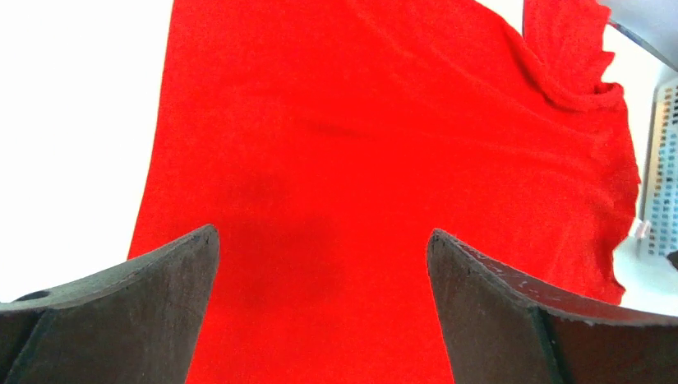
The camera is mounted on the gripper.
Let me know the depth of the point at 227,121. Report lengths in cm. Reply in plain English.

Estimated at 27.4 cm.

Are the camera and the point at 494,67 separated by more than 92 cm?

no

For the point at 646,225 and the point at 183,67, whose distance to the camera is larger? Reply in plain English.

I'd go with the point at 646,225.

